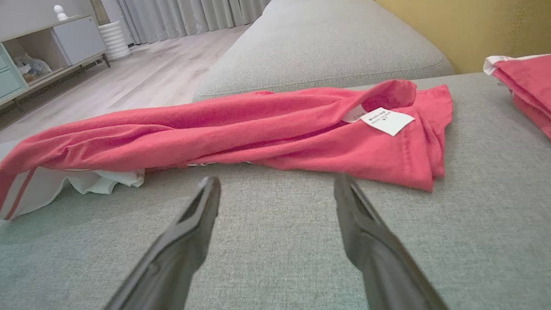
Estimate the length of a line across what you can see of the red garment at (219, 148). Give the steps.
Real span ≈ 36.7 cm
Edge pixels: (1, 163), (443, 133)
Span in pixels = √((443 − 1)² + (163 − 133)²) = 443 px
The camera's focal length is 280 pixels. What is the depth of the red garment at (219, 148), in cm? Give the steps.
Distance from the camera = focal length × real span ÷ span in pixels = 280 × 36.7 ÷ 443 = 23.2 cm
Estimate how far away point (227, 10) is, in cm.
335.2
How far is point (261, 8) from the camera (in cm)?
330.3
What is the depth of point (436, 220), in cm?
17.7
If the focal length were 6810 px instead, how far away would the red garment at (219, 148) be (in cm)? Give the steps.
Distance from the camera = focal length × real span ÷ span in pixels = 6810 × 36.7 ÷ 443 = 564.2 cm
